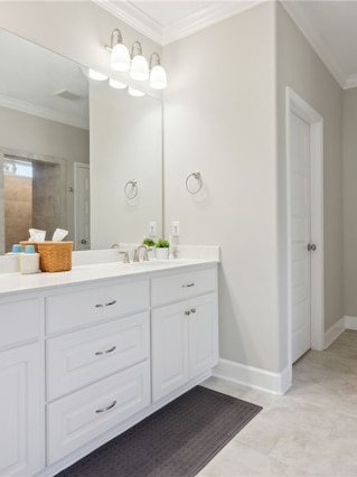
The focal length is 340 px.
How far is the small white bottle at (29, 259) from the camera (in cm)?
181.0
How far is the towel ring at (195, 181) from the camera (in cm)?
255.1
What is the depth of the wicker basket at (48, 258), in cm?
186.7
